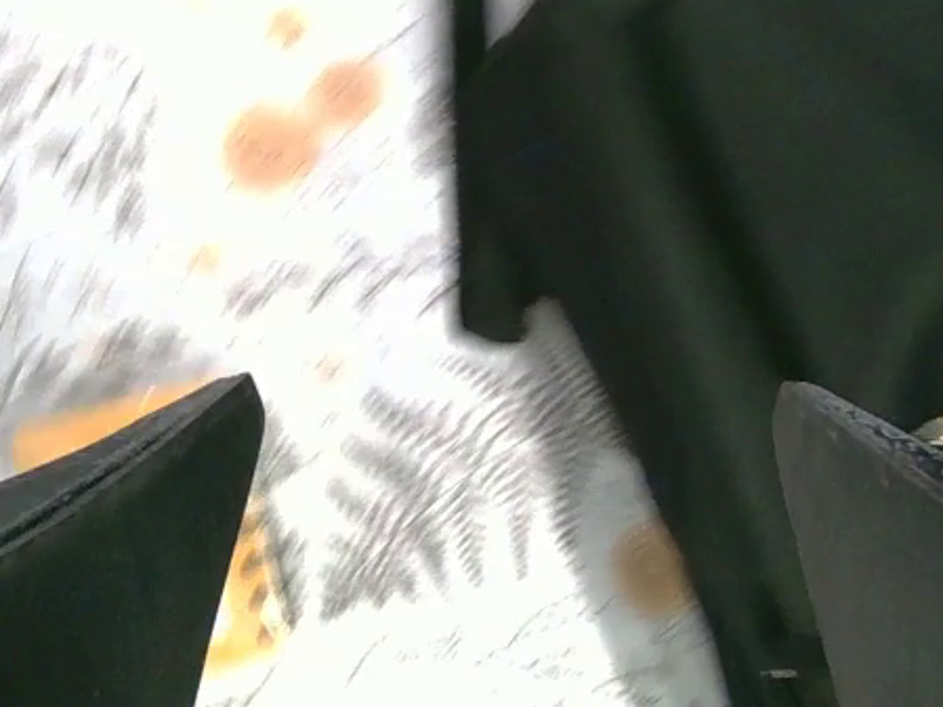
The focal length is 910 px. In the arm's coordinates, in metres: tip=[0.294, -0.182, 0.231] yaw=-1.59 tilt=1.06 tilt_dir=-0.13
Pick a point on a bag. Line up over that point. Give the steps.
Bag: at (878, 160)
Where the gripper would land: (407, 426)
Offset right in the picture ~ 0.123 m
Offset up in the picture ~ 0.074 m
Picture right, in the arm's axes = (cos(yaw), sin(yaw)) = (cos(-1.59), sin(-1.59)) = (-0.019, -1.000)
Picture up, in the arm's axes = (-sin(yaw), cos(yaw)) = (1.000, -0.019)
Move = offset right * picture right + offset up * picture up = 0.123 * (-0.019, -1.000) + 0.074 * (1.000, -0.019) = (0.072, -0.124) m
Goal = tip + move = (0.294, -0.182) + (0.072, -0.124) = (0.366, -0.306) m
Distance to move = sqrt(0.072**2 + (-0.124)**2) = 0.143 m
Lined up before moving (within 0.02 m)? 0.143 >= 0.02, so no
